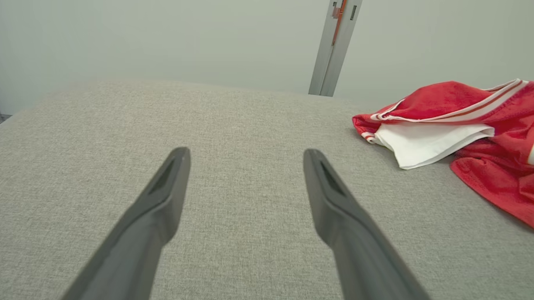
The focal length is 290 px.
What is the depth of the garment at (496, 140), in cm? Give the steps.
Actual size: about 12.8 cm
Endpoints: (474, 190), (524, 81)
Size in the image = sqrt((524 - 474)^2 + (190 - 81)^2) = 120 px
Depth = focal length * actual size / size in the image = 290 * 12.8 / 120 = 30.9 cm
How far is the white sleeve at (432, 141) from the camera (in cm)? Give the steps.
Actual size: about 4.7 cm
Endpoints: (432, 123), (432, 162)
Size in the image = 162 - 123 = 39 px
Depth = focal length * actual size / size in the image = 290 * 4.7 / 39 = 34.9 cm
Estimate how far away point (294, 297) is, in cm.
20.0
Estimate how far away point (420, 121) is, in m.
0.34
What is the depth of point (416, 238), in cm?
24.5
